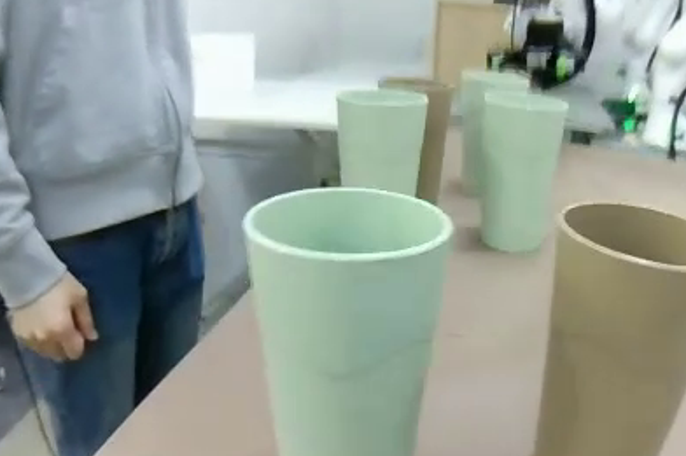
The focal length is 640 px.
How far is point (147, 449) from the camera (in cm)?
36.8
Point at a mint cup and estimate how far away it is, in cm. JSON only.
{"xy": [345, 259], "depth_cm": 23.3}
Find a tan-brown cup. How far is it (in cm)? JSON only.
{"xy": [641, 275], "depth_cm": 24.8}
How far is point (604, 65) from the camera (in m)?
2.960
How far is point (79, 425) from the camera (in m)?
0.822
